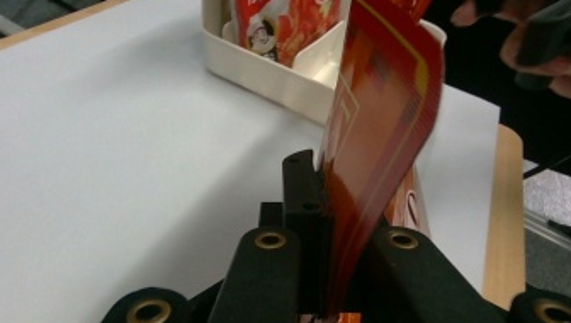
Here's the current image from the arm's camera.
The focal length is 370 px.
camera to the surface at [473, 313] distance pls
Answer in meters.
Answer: 0.052 meters
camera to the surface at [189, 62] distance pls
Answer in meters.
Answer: 0.423 meters
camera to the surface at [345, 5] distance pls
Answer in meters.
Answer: 0.429 meters
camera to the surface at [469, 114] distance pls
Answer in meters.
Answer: 0.470 meters
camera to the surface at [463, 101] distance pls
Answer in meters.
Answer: 0.489 meters
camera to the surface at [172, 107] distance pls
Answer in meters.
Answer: 0.361 meters
